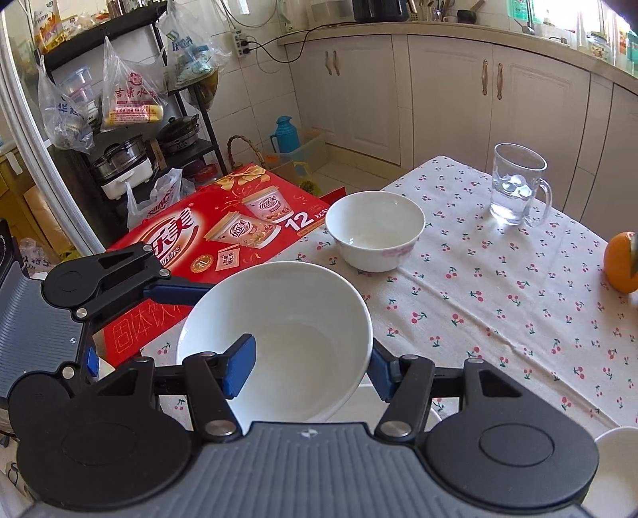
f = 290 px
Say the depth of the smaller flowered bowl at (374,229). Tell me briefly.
Maybe 359 mm.
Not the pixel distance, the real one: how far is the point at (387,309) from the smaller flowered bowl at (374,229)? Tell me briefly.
About 113 mm.
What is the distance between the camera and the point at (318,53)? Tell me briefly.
About 1262 mm from the camera.
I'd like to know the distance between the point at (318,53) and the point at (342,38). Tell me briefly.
Just about 210 mm.
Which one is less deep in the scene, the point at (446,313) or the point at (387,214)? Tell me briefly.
The point at (446,313) is closer to the camera.
